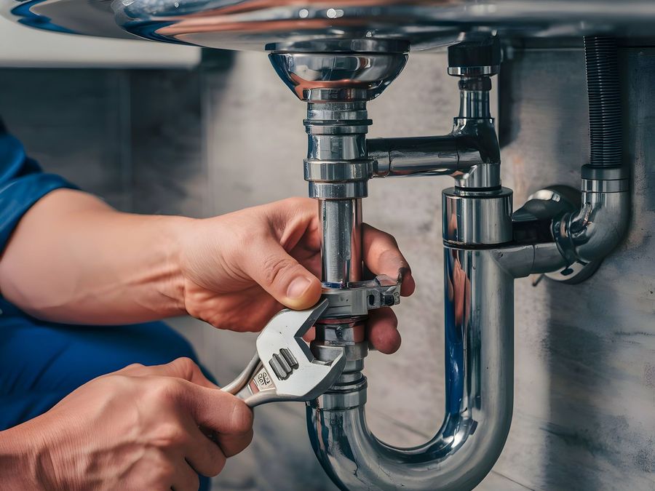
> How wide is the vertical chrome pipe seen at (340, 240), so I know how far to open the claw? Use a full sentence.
The real-world width of the vertical chrome pipe seen at (340, 240) is close to 1.1 inches.
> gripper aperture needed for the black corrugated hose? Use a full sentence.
The width of the black corrugated hose is 0.9 inches.
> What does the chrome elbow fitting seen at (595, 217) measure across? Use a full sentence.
The width across the chrome elbow fitting seen at (595, 217) works out to 1.8 inches.
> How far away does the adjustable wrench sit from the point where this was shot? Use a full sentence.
In this image, the depth of the adjustable wrench is roughly 28.9 inches.
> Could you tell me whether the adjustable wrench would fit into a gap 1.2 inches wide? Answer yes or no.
no
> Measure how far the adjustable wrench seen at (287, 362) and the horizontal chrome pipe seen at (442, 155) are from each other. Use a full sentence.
The distance separating the adjustable wrench seen at (287, 362) and the horizontal chrome pipe seen at (442, 155) is roughly 7.3 inches.
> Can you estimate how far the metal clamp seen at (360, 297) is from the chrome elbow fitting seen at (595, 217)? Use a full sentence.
Taking depth into account, the chrome elbow fitting seen at (595, 217) and the metal clamp seen at (360, 297) are 7.8 inches apart.
